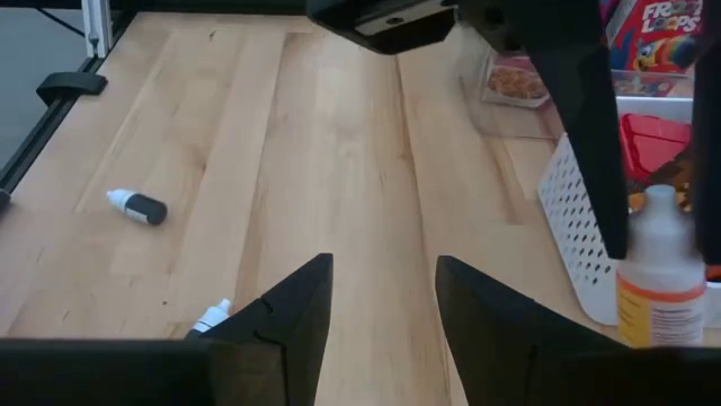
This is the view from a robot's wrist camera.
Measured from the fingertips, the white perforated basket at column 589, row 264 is 0.20 m away.
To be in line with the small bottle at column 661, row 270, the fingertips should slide 0.07 m to the right.
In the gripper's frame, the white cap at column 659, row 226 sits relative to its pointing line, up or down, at 0.02 m up.
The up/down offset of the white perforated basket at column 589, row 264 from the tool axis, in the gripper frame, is 0.07 m down.
